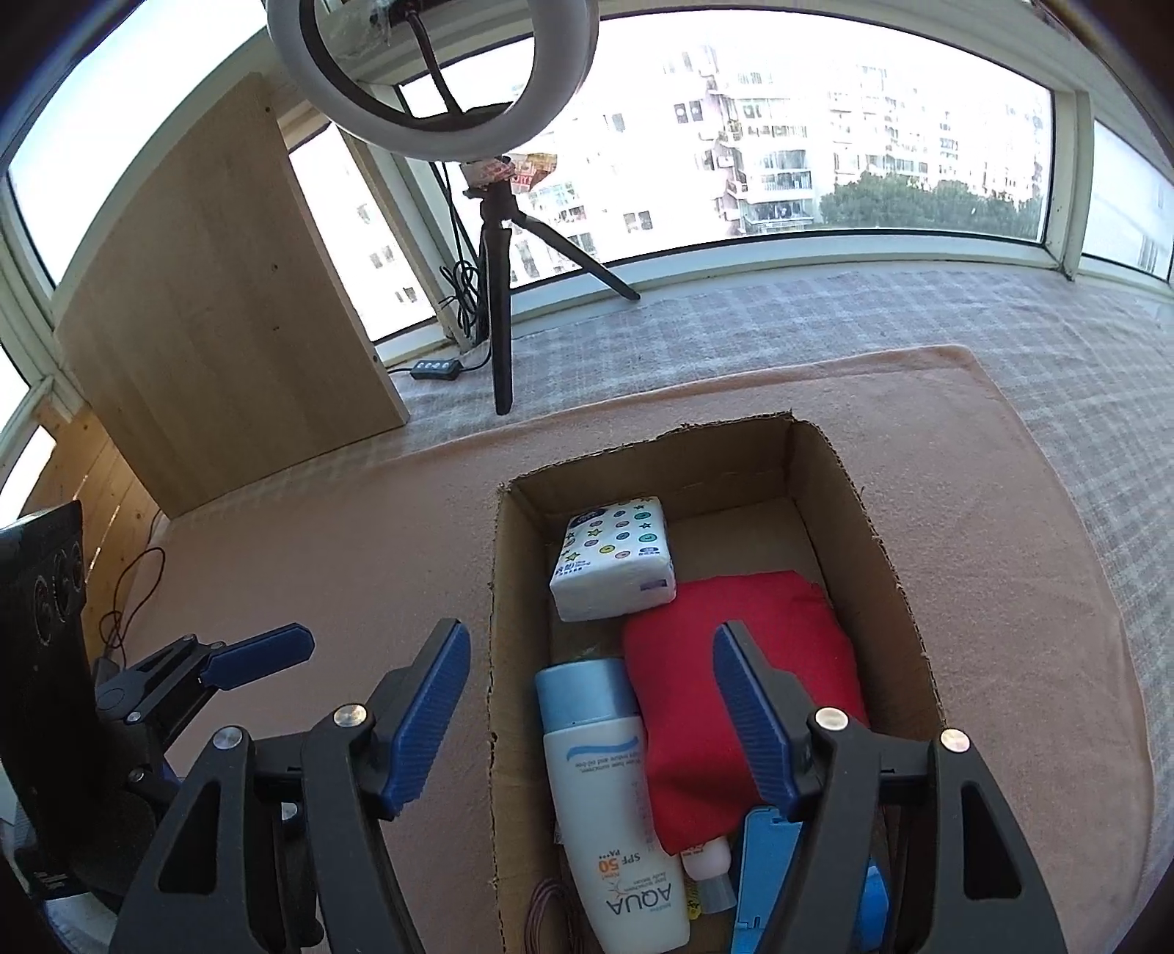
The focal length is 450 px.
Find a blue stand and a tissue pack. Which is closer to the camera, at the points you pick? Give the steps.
Blue stand: pixel (762, 866), depth ≈ 12.7 cm
Tissue pack: pixel (617, 565), depth ≈ 18.9 cm
Comparison: 12.7 < 18.9
Closer to the camera: blue stand
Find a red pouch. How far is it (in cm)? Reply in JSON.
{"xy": [679, 697], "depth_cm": 16.1}
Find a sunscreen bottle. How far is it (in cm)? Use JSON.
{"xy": [617, 792], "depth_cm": 15.2}
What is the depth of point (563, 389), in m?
0.38
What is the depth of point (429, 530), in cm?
31.9
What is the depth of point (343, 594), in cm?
30.8
